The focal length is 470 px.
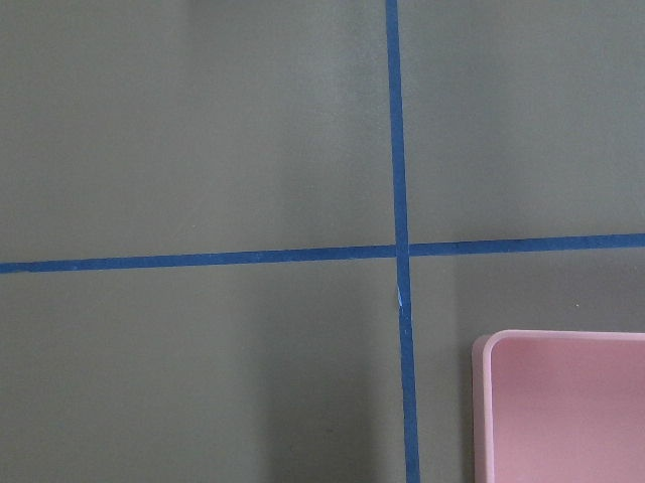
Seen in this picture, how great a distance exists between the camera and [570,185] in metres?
0.361

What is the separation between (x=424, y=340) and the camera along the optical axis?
1.192ft

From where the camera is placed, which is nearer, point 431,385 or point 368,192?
point 431,385

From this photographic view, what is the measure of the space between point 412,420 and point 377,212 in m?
0.164

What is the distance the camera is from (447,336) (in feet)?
1.184

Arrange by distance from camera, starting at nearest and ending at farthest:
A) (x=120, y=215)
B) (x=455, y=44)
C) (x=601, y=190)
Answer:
(x=601, y=190), (x=455, y=44), (x=120, y=215)

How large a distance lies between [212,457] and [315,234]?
0.655ft

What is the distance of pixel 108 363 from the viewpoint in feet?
1.320

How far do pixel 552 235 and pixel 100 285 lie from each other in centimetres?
38.0

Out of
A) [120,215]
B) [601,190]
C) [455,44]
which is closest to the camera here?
[601,190]

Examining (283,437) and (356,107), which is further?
(356,107)

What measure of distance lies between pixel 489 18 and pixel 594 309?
0.815ft

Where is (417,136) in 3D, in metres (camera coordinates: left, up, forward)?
(-0.078, 0.086, 0.385)

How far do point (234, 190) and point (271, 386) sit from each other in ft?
0.551

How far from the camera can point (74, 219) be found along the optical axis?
1.394ft

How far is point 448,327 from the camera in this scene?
14.24 inches

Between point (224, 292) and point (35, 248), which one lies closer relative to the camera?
point (224, 292)

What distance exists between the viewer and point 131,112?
16.91 inches

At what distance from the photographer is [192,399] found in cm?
38.6

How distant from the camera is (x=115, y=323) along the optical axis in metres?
0.406

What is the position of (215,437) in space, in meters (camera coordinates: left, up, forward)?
(0.088, -0.161, 0.380)

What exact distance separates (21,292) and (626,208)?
0.515 meters

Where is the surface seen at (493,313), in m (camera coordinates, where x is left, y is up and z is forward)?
(-0.130, -0.056, 0.358)
